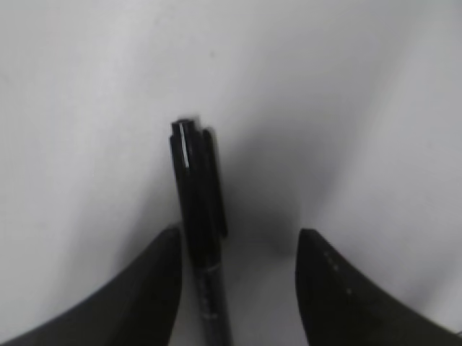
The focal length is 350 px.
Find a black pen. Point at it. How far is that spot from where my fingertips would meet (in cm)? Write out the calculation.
Where the fingertips would meet: pixel (239, 264), depth ≈ 12.0 cm
Black pen: pixel (191, 144), depth ≈ 11.1 cm
Ahead = object depth − fingertip depth = 11.1 − 12.0 = -0.9 cm
Right of the fingertips ≈ -1.5 cm
Down from the fingertips ≈ -4.0 cm
Straight-line distance = √(ahead² + right² + down²) = √((-0.9)² + (-1.5)² + (-4.0)²) = 4.4 cm
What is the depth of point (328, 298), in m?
0.086
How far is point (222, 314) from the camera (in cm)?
12.7
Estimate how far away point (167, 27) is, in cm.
10.9
